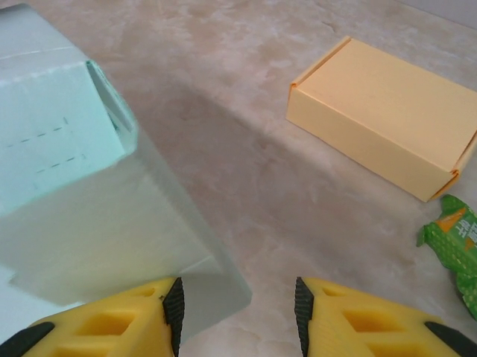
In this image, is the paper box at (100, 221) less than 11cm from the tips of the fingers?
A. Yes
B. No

A

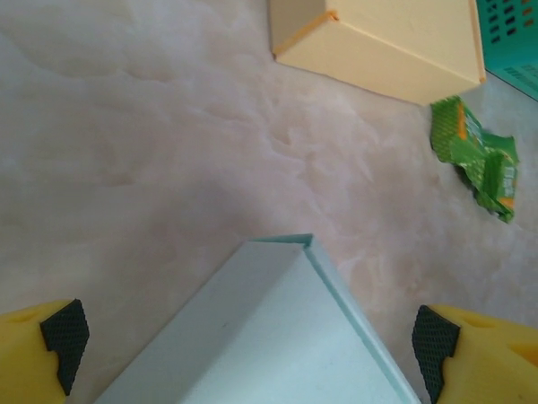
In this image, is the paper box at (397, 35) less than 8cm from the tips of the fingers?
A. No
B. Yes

A

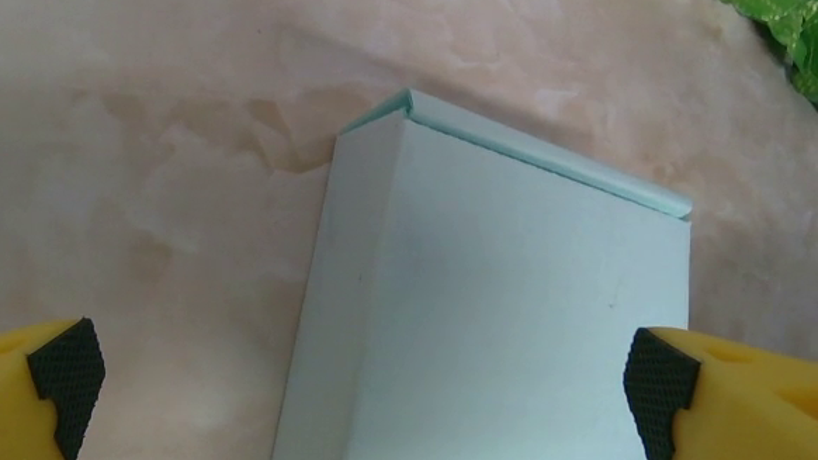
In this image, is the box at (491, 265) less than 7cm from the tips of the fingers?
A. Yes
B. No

A

